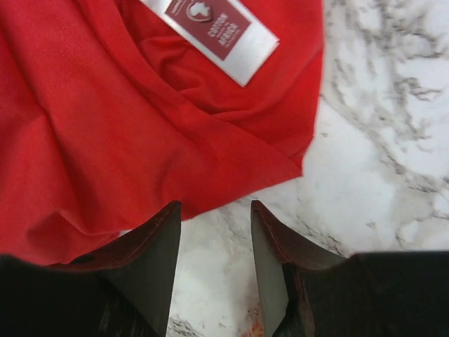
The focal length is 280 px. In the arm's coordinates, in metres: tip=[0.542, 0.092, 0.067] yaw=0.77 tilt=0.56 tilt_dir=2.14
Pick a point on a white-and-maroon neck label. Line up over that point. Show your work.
White-and-maroon neck label: at (210, 28)
Where the gripper would land: (210, 182)
Error right in the image: about 0.003 m
Error up in the image: about 0.093 m
Image right, in the arm's axes = (cos(yaw), sin(yaw)) = (cos(0.77), sin(0.77)) = (0.718, 0.696)
Image up, in the arm's axes = (-sin(yaw), cos(yaw)) = (-0.696, 0.718)
Move = error right * image right + error up * image up = 0.003 * (0.718, 0.696) + 0.093 * (-0.696, 0.718) = (-0.063, 0.069) m
Goal = tip + move = (0.542, 0.092) + (-0.063, 0.069) = (0.479, 0.161) m
Length of the move = sqrt((-0.063)^2 + 0.069^2) = 0.093 m
Already lined up (within 0.02 m)? 0.093 >= 0.02, so no
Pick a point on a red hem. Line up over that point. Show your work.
Red hem: at (175, 161)
Where the gripper would land: (210, 182)
Error right in the image: about -0.021 m
Error up in the image: about 0.015 m
Image right, in the arm's axes = (cos(yaw), sin(yaw)) = (cos(0.77), sin(0.77)) = (0.718, 0.696)
Image up, in the arm's axes = (-sin(yaw), cos(yaw)) = (-0.696, 0.718)
Move = error right * image right + error up * image up = -0.021 * (0.718, 0.696) + 0.015 * (-0.696, 0.718) = (-0.026, -0.004) m
Goal = tip + move = (0.542, 0.092) + (-0.026, -0.004) = (0.516, 0.088) m
Length of the move = sqrt((-0.026)^2 + (-0.004)^2) = 0.026 m
Already lined up (within 0.02 m)? 0.026 >= 0.02, so no
